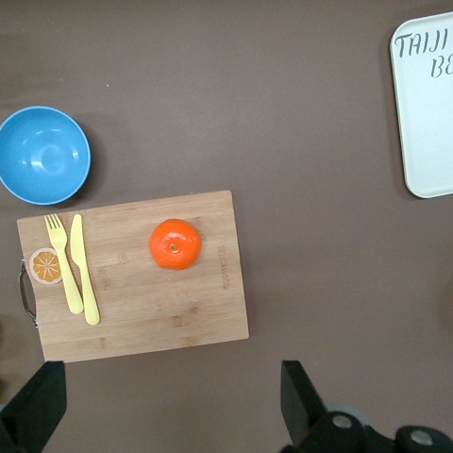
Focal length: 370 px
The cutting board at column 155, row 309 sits 418 mm from the gripper's fingertips.
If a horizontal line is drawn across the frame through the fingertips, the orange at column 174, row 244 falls above it.
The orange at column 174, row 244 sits 343 mm from the gripper's fingertips.
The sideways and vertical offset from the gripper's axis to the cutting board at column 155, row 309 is 57 mm to the left and 97 mm down.
